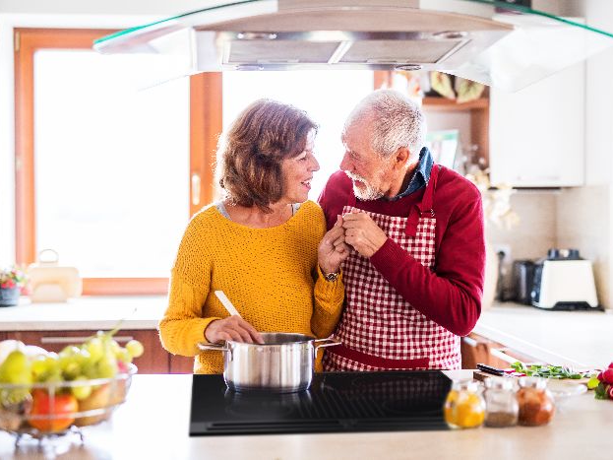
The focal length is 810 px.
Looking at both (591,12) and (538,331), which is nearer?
(538,331)

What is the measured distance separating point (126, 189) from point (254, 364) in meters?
2.46

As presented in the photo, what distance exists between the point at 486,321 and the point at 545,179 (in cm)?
76

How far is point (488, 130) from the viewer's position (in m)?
3.59

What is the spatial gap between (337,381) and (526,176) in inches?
80.6

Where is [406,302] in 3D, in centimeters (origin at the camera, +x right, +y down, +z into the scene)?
(25, 18, 203)

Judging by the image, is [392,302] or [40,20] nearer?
[392,302]

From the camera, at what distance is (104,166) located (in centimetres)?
391

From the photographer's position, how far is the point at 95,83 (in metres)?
3.88

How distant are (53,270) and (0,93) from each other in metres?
0.83

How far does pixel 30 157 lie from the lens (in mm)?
3856

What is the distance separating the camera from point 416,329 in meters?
2.02

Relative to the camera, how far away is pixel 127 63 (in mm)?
3830

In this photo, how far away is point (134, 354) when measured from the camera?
1.43 meters

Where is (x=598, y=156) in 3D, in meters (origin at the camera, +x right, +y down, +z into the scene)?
(1.22, -0.31, 3.42)

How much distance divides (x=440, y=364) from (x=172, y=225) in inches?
86.2

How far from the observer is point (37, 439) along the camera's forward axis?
1.36 m

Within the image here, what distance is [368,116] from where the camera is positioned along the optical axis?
78.3 inches

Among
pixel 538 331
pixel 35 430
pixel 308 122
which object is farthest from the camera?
pixel 538 331

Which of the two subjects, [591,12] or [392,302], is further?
[591,12]

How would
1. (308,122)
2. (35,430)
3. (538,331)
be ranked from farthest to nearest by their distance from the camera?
(538,331) > (308,122) > (35,430)

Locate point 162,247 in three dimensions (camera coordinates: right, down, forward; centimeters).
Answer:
(-70, 9, 394)

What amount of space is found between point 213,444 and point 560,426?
63 cm
